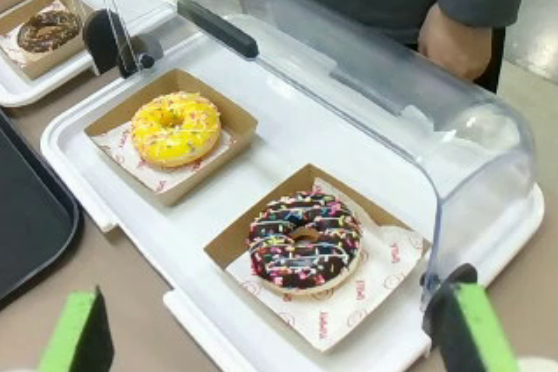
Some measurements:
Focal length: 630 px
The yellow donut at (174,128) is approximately 9.3 centimetres in width.
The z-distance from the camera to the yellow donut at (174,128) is 62.7 centimetres.
